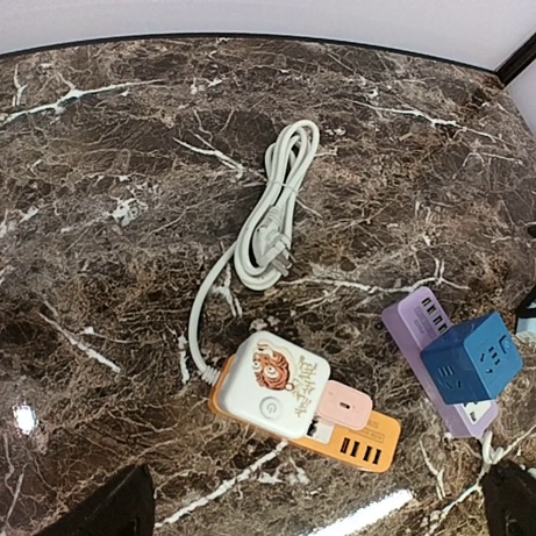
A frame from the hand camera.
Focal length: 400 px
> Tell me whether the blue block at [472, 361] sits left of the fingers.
No.
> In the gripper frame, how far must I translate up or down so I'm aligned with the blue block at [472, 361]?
Down 9.4 cm.
